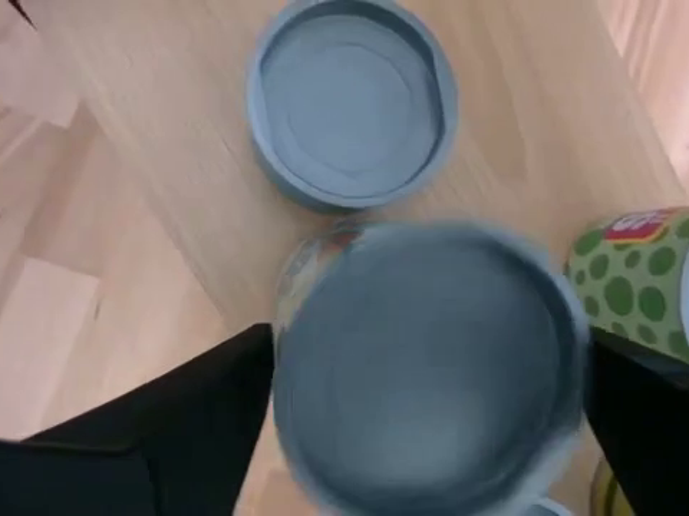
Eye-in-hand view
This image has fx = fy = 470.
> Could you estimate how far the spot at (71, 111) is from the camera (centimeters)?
Approx. 29.3 centimeters
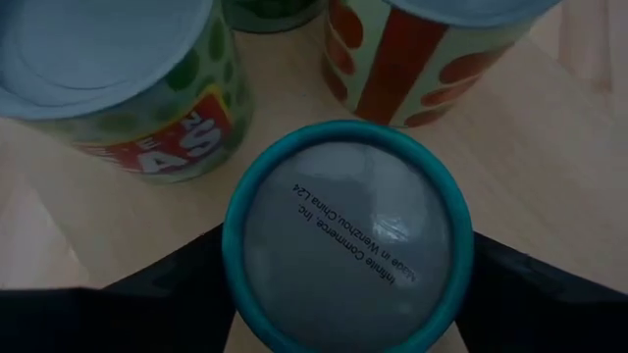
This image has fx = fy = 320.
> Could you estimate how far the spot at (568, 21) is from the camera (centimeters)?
Approx. 31.6 centimeters
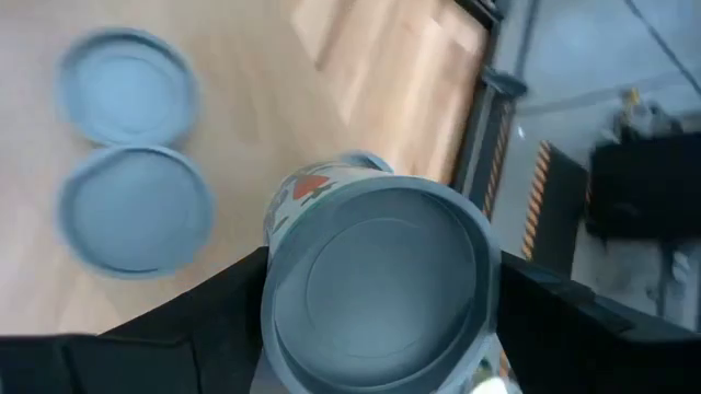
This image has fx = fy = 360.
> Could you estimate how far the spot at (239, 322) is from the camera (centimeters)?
Approx. 7.7 centimeters
